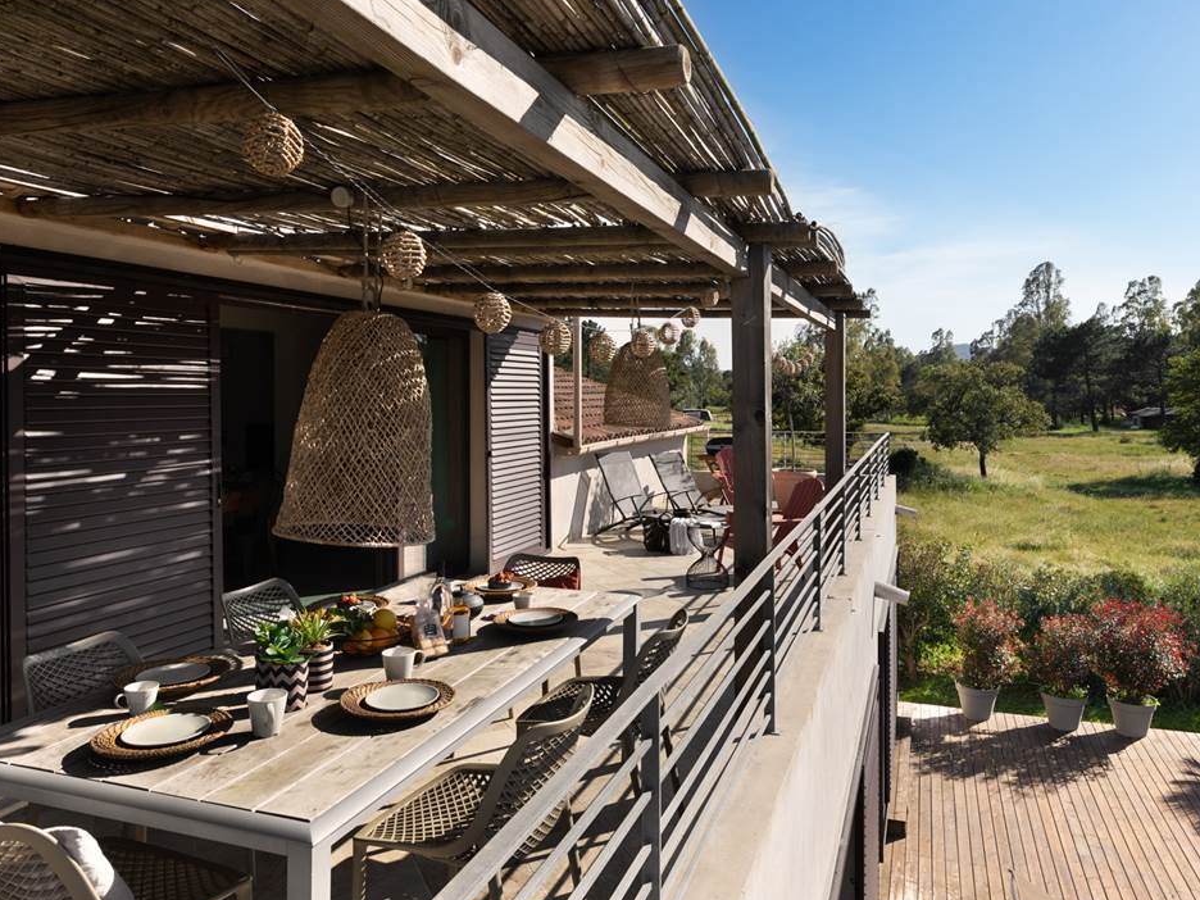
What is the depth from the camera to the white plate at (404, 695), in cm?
296.9
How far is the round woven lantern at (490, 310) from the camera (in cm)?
515.2
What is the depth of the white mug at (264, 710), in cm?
265.4
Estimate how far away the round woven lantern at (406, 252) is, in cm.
356.4
